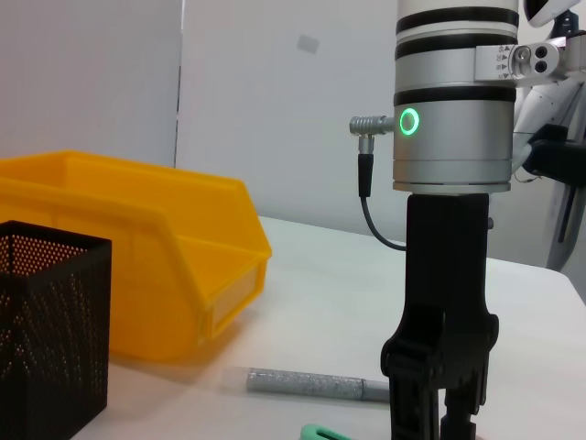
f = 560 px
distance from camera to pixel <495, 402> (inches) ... 16
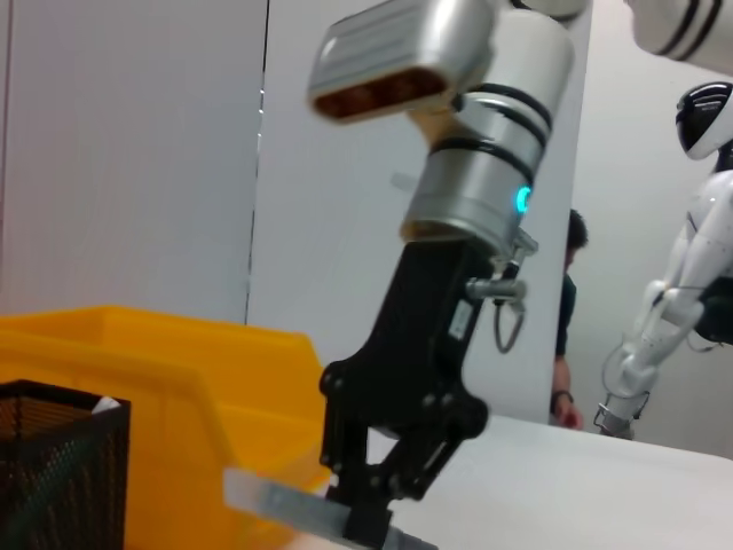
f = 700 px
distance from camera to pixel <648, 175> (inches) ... 89
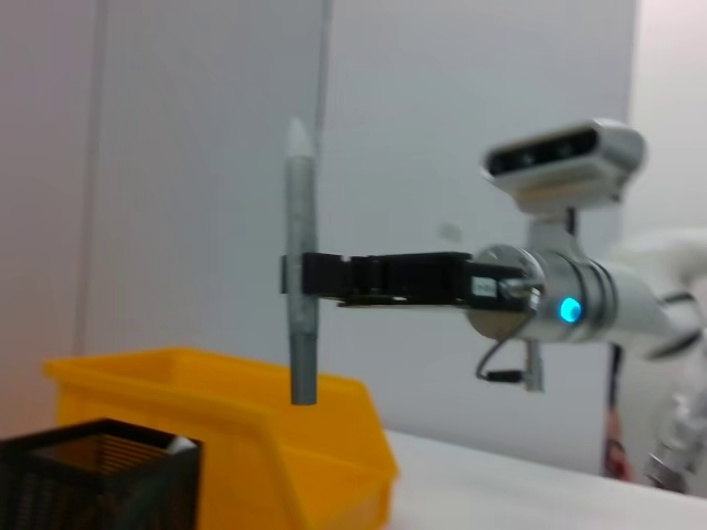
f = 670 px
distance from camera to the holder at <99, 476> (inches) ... 11
